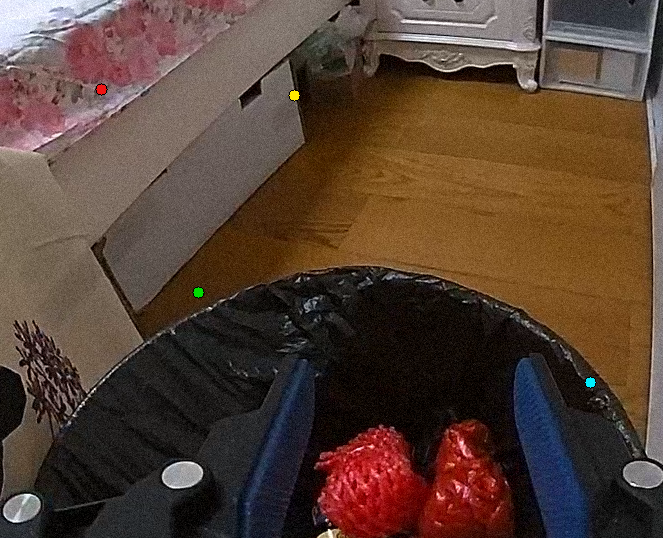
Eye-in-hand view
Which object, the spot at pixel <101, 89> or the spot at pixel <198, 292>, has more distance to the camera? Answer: the spot at pixel <198, 292>
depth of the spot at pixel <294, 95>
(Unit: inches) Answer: 53.0 in
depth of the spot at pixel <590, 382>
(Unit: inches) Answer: 8.4 in
